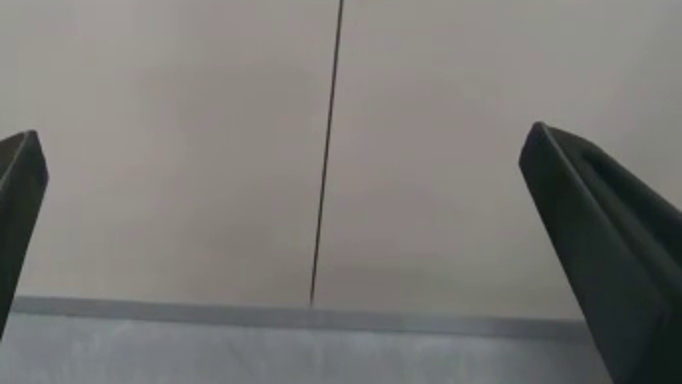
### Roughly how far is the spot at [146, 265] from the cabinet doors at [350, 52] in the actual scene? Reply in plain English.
Straight-line distance, the spot at [146, 265] to the cabinet doors at [350, 52]: 35.9 centimeters.

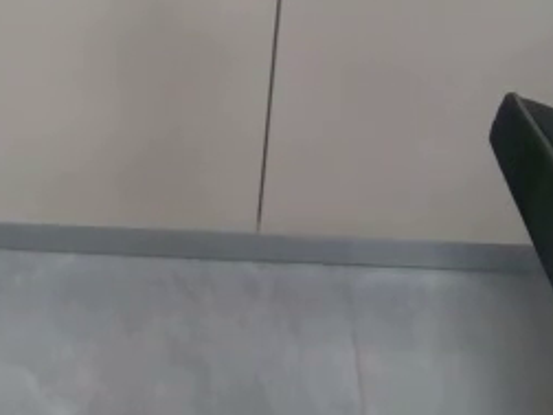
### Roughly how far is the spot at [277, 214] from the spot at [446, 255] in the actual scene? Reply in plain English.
Straight-line distance, the spot at [277, 214] to the spot at [446, 255]: 26.1 centimeters.

